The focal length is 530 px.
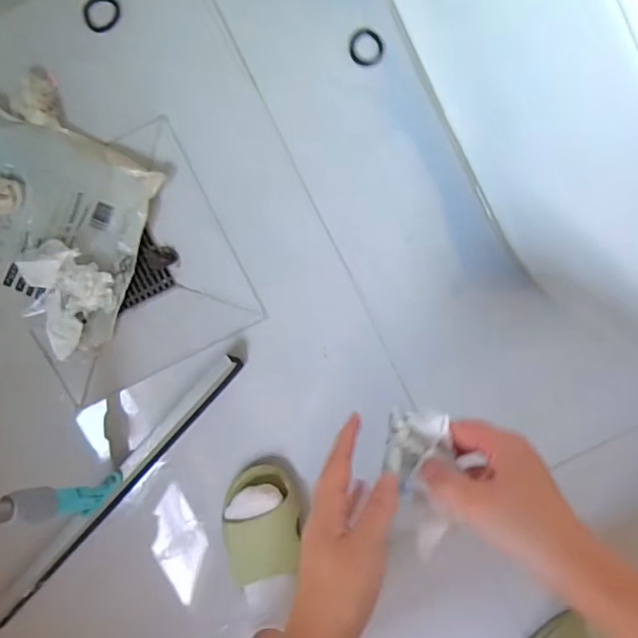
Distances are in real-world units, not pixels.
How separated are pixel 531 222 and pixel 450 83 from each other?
0.19 meters

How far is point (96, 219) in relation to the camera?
2.039 feet

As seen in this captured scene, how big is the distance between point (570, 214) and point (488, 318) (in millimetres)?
156

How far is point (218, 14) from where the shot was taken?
61.0 cm

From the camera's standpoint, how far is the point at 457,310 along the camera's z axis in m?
0.67

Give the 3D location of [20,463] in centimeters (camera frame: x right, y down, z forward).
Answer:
(-60.0, 29.1, 108.6)

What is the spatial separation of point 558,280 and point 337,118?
33.3cm

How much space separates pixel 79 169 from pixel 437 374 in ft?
1.63

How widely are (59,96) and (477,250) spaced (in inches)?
20.81

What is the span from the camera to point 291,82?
24.62 inches

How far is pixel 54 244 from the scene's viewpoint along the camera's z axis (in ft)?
2.05

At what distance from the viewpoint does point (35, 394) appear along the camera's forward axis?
1.10 meters

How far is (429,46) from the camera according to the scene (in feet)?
1.98

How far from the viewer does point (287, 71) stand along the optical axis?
623mm

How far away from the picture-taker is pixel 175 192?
0.64 metres

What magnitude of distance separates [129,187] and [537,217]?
1.581 ft

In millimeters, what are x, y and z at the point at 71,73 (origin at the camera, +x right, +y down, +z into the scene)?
(-286, -284, 622)

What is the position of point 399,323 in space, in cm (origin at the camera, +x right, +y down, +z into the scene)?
(10.2, 0.6, 67.0)
